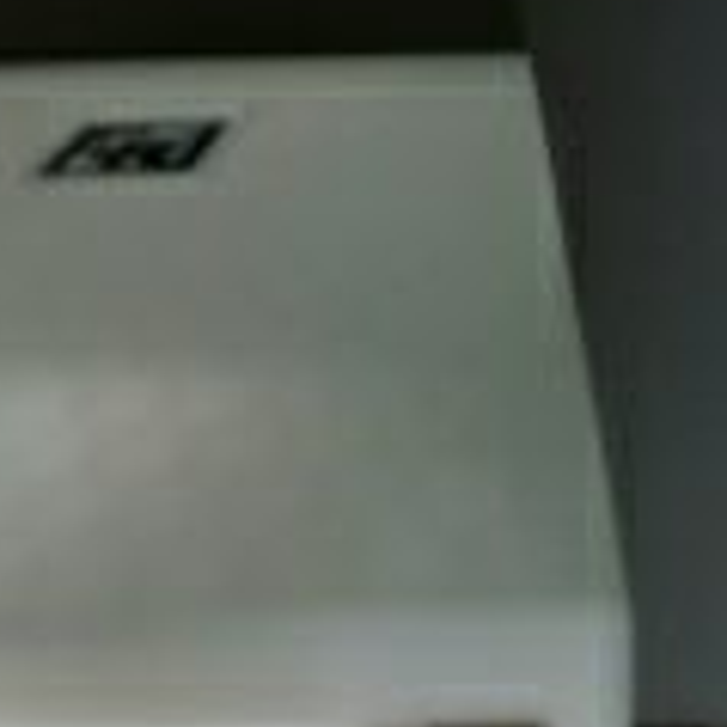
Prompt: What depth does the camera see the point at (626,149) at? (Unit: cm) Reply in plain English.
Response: In camera coordinates, the point at (626,149) has a depth of 17.7 centimeters.

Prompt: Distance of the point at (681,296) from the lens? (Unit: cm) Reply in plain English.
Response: In camera coordinates, the point at (681,296) has a depth of 18.1 centimeters.

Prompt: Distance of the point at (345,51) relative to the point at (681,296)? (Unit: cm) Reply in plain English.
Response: The straight-line distance between the point at (681,296) and the point at (345,51) is 7.0 centimeters.

